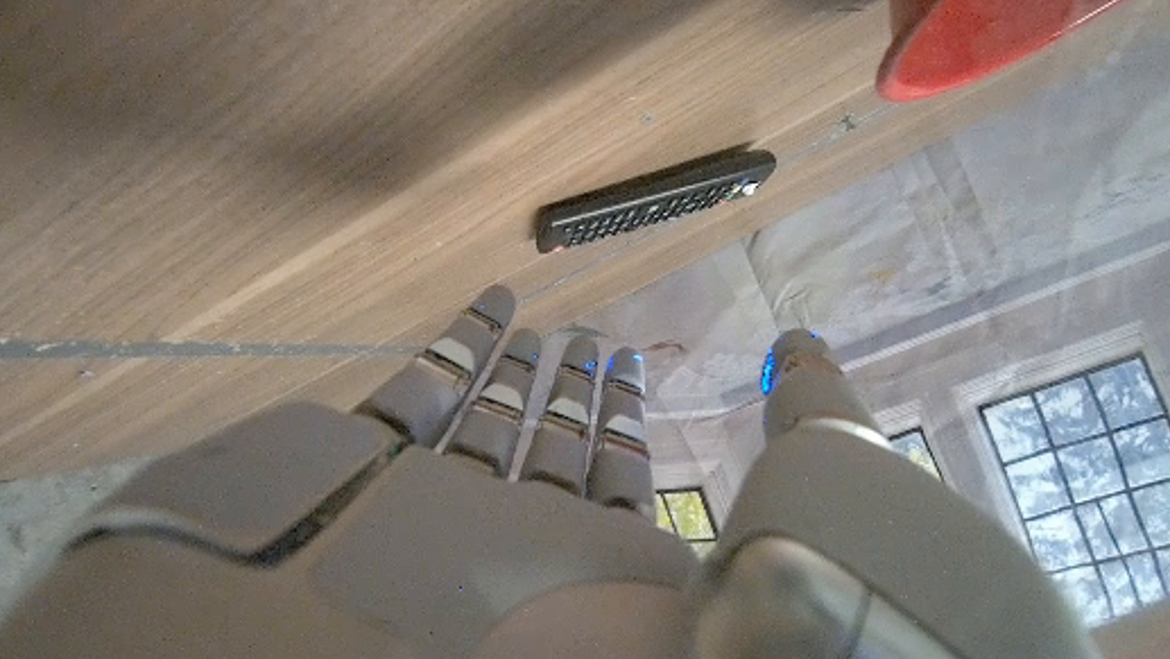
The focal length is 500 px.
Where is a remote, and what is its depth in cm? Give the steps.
Location: (670, 193)
Endpoints: (538, 234), (776, 161)
Size in the image = sqrt((776 - 538)^2 + (234 - 161)^2) = 249 px
Physical size: about 16.9 cm
Distance = focal length * physical size / size in the image = 500 * 16.9 / 249 = 33.9 cm
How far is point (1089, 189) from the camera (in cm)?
58.0
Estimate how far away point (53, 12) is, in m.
0.102
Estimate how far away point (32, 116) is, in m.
0.121
